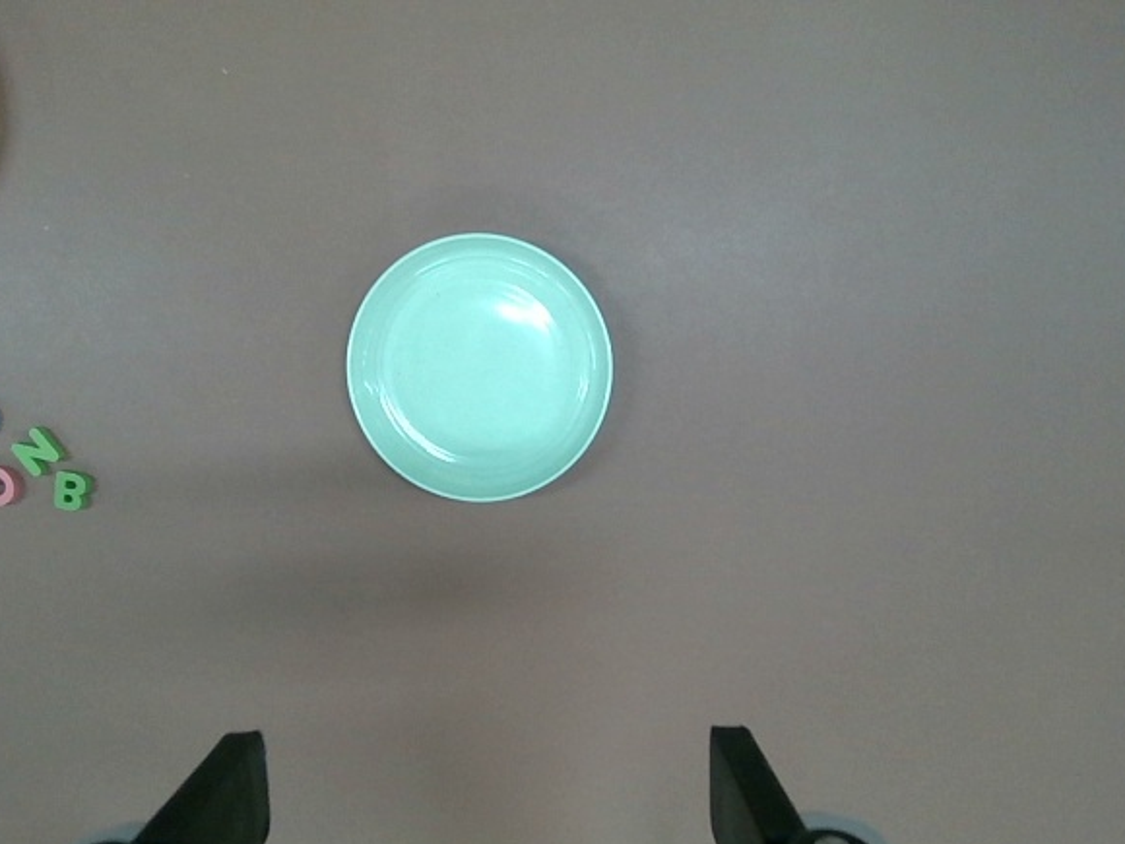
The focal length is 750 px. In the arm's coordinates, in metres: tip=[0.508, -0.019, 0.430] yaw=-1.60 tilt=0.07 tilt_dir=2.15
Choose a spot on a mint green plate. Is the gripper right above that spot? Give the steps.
Mint green plate: pixel (480, 348)
Spot straight below the gripper: (547, 463)
Error right in the image ≈ -0.051 m
Error up in the image ≈ 0.088 m
Image right, in the arm's axes = (cos(yaw), sin(yaw)) = (cos(-1.60), sin(-1.60)) = (-0.029, -1.000)
Image up, in the arm's axes = (-sin(yaw), cos(yaw)) = (1.000, -0.029)
Move = error right × image right + error up × image up = -0.051 × (-0.029, -1.000) + 0.088 × (1.000, -0.029) = (0.089, 0.048) m
Target = tip + move = (0.508, -0.019) + (0.089, 0.048) = (0.597, 0.029) m
Length of the move = √(0.089² + 0.048²) = 0.101 m
Lined up (within 0.02 m)? 0.101 ≥ 0.02, so no
